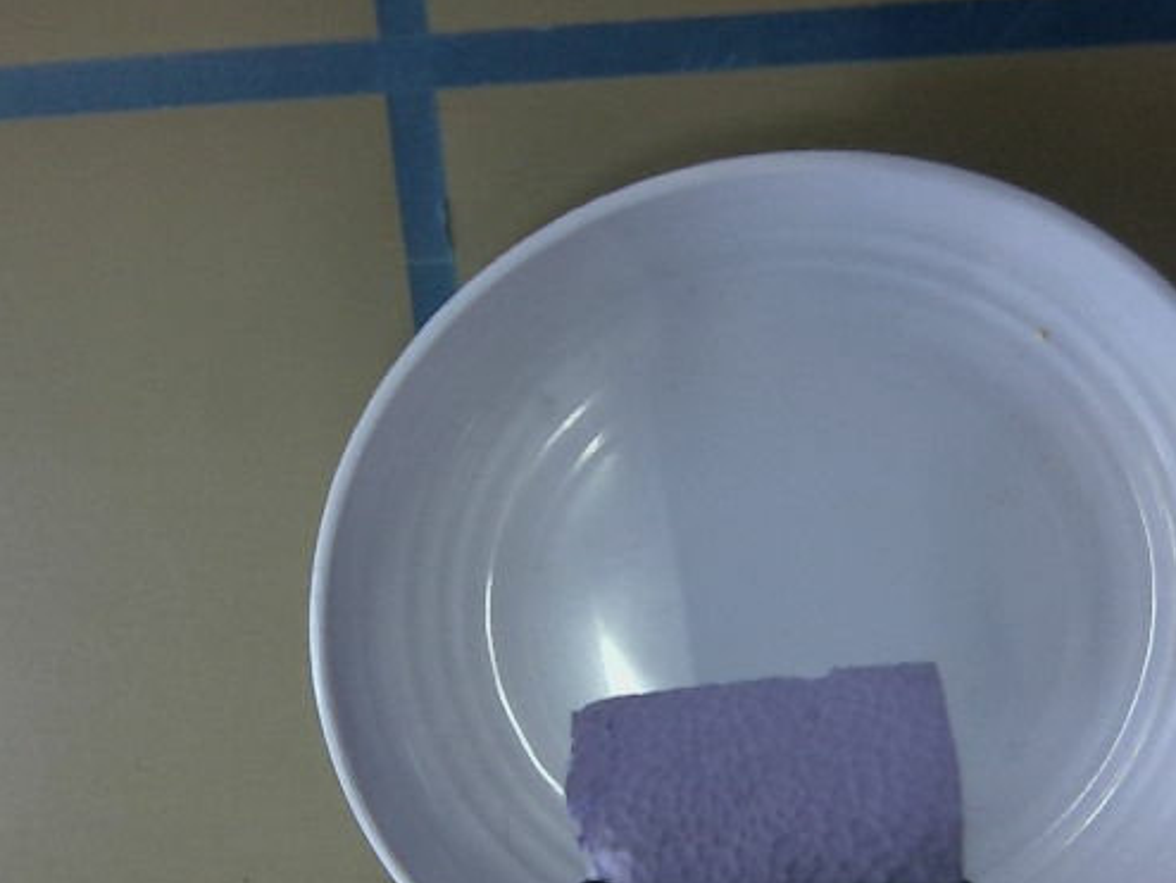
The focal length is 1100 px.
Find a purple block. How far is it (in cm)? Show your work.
Position in the image: (746, 791)
Edge pixels: (577, 822), (954, 767)
Apparent size = √((954 − 577)² + (822 − 767)²) = 381 px
Actual size ≈ 5.3 cm
Distance from the camera = focal length × actual size / apparent size = 1100 × 5.3 / 381 = 15.3 cm
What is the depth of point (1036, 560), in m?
0.235
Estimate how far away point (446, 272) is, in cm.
22.4
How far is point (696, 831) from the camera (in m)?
0.149
